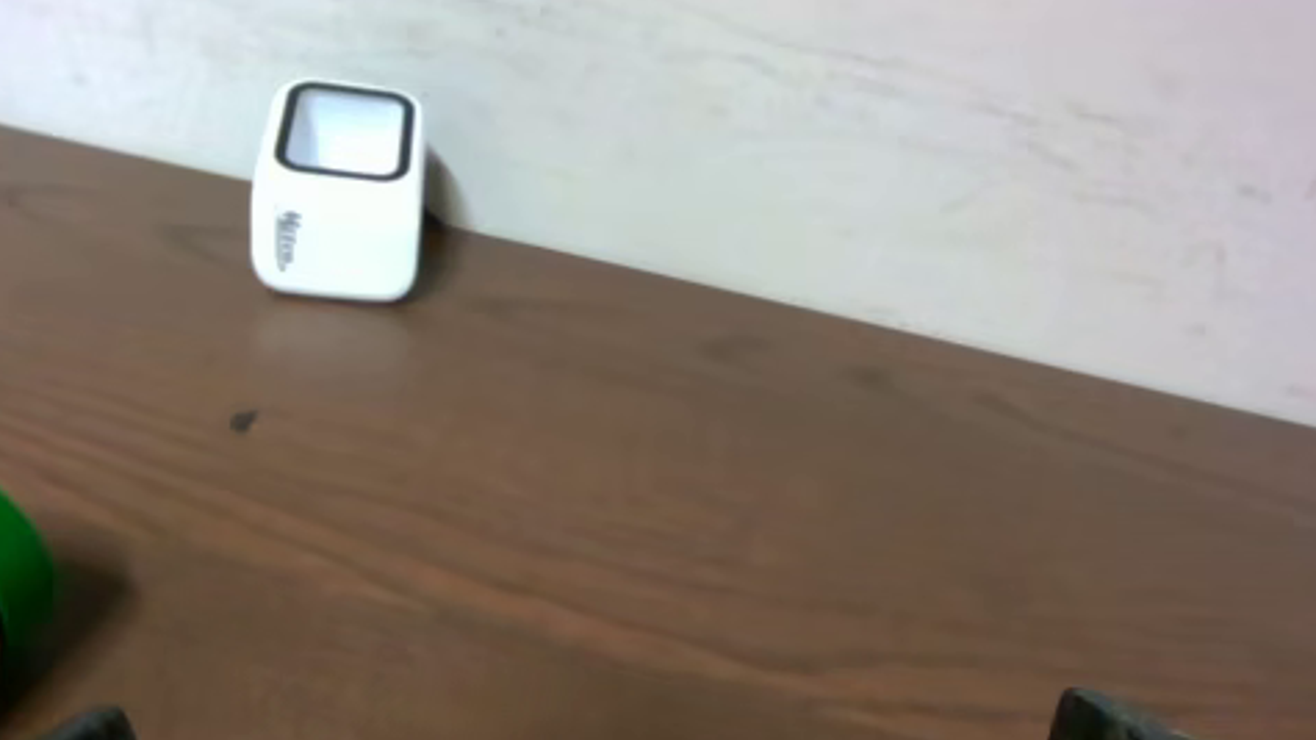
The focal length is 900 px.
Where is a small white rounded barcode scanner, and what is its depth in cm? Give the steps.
Position in the image: (342, 151)
Opposite edges: (253, 182), (421, 199)
Apparent span = sqrt((421 - 253)^2 + (199 - 182)^2) = 169 px
True span ≈ 8.6 cm
Distance from the camera = focal length * true span / apparent span = 900 * 8.6 / 169 = 45.8 cm
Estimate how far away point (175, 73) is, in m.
0.585
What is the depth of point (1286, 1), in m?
0.448
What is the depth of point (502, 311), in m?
0.514
